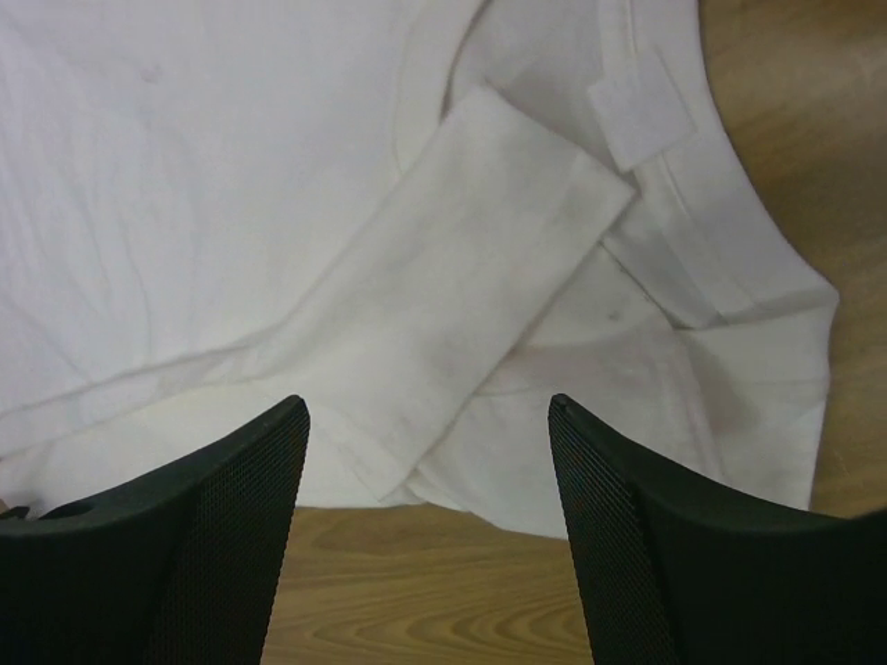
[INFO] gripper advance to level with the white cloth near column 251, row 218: 14.5 cm
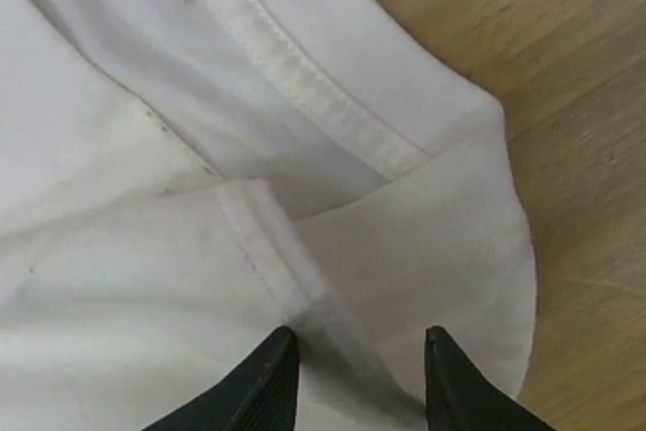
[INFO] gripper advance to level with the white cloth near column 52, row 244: 3.4 cm
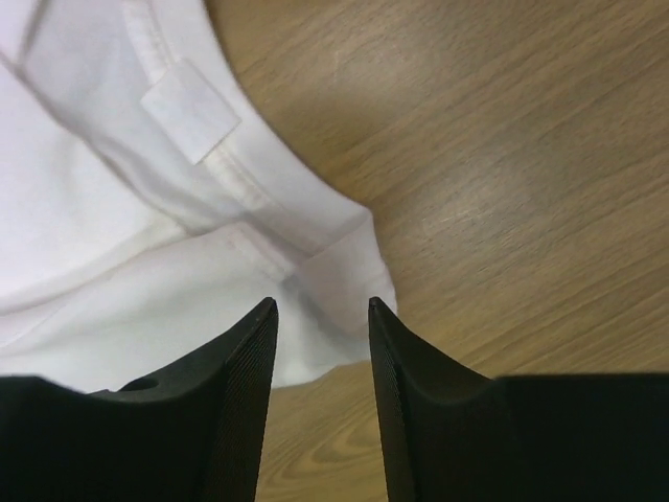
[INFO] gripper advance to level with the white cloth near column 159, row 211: 4.9 cm
